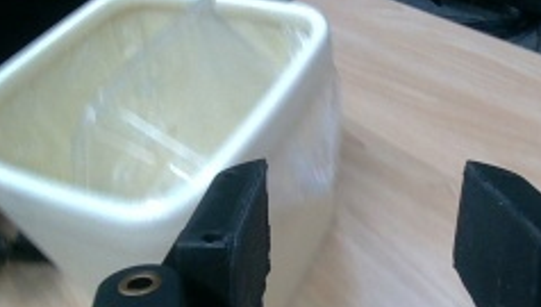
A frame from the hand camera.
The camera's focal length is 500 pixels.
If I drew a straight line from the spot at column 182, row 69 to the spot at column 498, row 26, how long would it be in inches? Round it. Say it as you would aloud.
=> Fifty-nine inches
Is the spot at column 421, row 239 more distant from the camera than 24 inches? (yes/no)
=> No
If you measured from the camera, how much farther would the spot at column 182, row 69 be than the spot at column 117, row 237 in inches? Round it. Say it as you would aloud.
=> Six inches
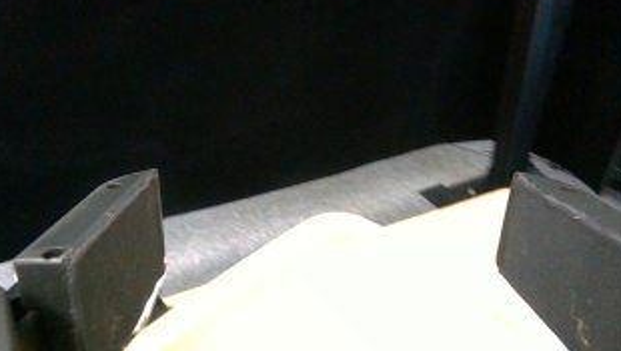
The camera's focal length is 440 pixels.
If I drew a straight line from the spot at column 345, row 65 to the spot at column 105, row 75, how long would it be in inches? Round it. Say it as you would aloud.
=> Twenty-three inches
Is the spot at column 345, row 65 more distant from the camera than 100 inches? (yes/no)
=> No
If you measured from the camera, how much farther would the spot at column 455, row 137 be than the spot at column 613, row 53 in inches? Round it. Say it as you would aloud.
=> Twelve inches
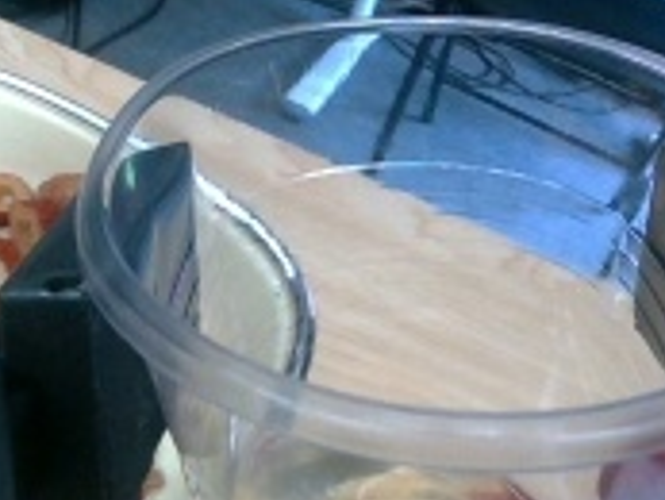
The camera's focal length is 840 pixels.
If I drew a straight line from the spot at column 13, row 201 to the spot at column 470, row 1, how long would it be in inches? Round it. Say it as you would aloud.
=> Forty-five inches
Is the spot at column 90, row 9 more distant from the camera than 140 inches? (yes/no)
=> No
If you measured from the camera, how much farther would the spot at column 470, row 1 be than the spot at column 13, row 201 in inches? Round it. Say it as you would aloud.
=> Forty-one inches
